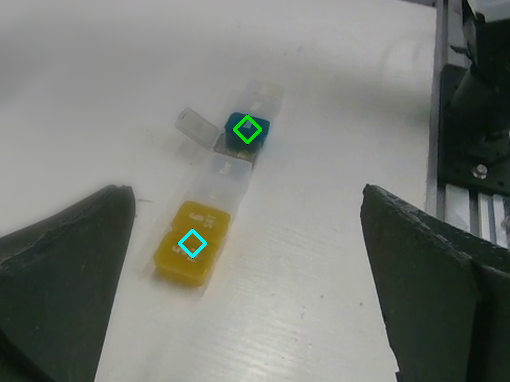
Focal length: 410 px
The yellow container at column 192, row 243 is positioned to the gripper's left.
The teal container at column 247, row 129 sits 9.5 inches from the gripper's fingertips.
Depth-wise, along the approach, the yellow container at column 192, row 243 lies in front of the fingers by 2.2 inches.
